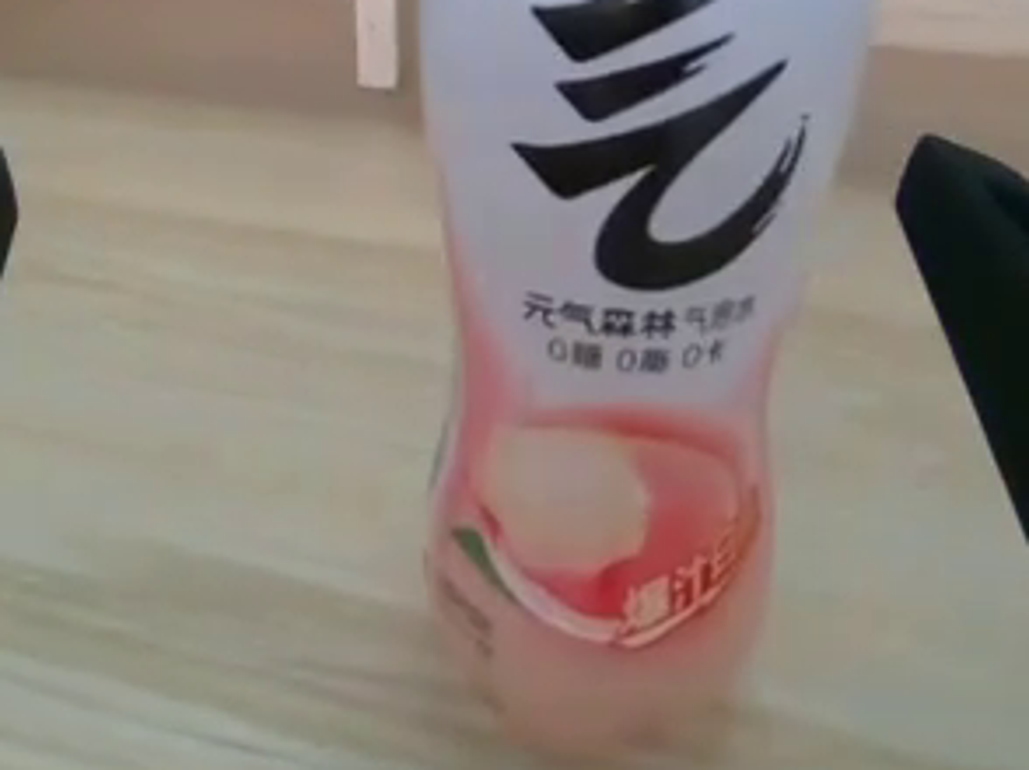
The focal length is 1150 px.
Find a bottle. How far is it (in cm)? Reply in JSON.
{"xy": [645, 19], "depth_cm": 14.2}
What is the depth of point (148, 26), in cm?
59.1
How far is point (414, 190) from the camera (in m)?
0.430
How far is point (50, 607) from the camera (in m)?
0.273
